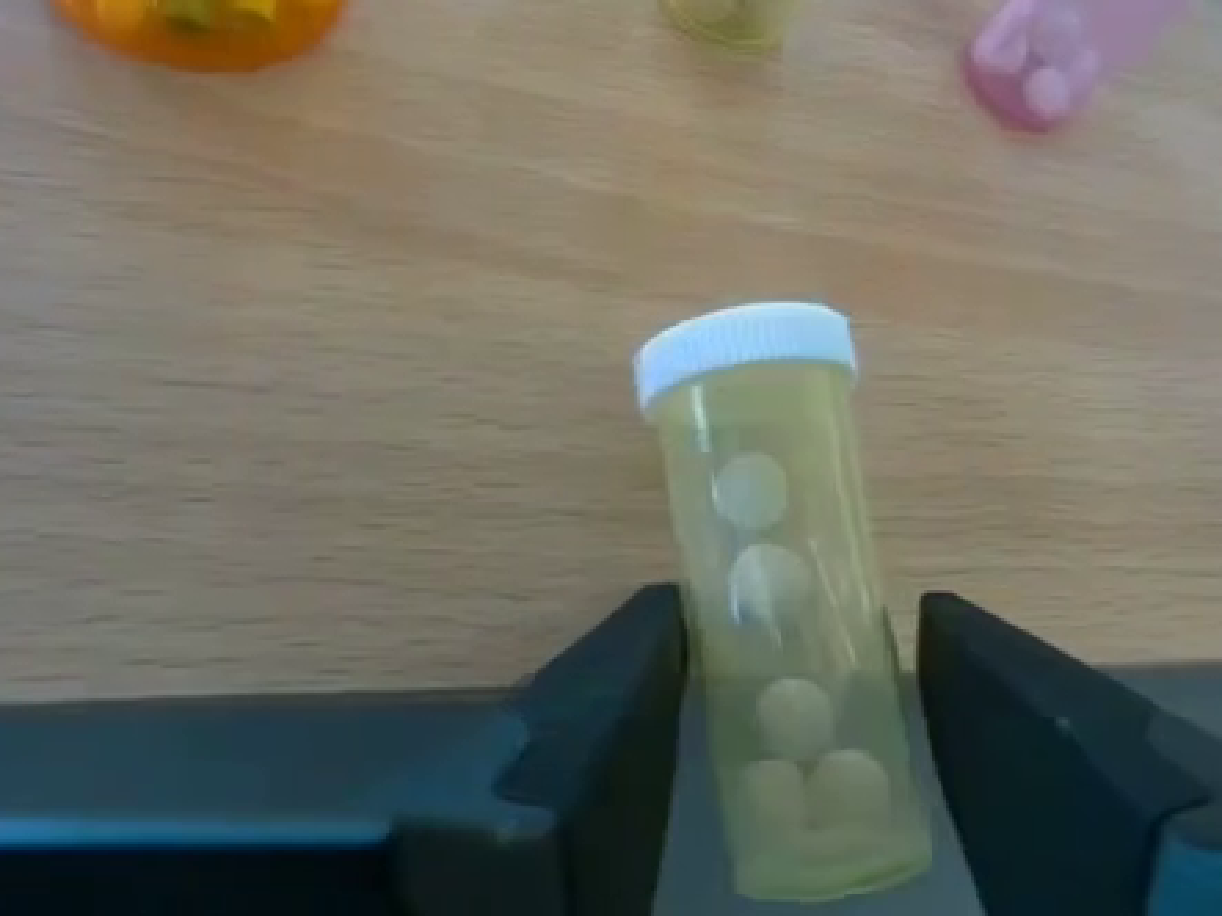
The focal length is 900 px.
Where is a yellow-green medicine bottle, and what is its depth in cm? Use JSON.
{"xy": [751, 368], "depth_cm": 10.0}
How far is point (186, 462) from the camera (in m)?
0.10
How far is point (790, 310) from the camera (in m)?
0.10
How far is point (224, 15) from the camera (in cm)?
11.1
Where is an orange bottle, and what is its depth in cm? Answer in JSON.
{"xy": [188, 17], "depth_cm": 10.9}
